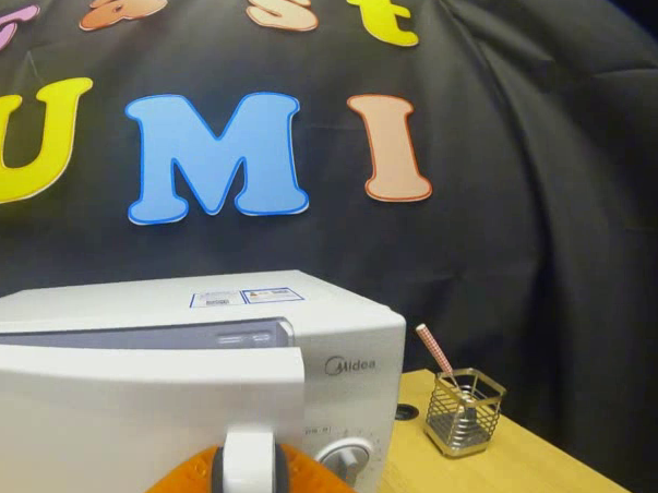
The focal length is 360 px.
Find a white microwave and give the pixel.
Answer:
(241, 312)

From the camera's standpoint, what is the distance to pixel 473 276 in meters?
0.747

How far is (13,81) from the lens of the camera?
0.497m

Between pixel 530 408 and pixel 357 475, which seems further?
pixel 530 408

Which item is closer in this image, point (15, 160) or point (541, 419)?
point (15, 160)

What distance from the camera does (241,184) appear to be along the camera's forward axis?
2.111ft

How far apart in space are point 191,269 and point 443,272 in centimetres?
51.0

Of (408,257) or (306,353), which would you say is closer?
(306,353)

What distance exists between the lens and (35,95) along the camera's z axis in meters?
0.519

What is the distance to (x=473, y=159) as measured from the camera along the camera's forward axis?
773 mm

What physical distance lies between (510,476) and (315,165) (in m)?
0.662

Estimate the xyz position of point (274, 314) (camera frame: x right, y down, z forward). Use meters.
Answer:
(-0.033, 0.047, 0.212)

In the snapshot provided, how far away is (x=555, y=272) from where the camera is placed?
70.7 cm

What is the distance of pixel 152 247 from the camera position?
1.935 ft

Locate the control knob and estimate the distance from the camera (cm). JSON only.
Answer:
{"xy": [345, 457], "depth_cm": 19.7}

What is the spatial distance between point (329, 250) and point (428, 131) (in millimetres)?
400

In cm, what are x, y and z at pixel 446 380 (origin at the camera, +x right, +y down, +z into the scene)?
(17.2, 19.9, 44.5)

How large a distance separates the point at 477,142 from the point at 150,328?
838 mm

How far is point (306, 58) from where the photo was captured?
2.307ft

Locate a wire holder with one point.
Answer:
(463, 410)
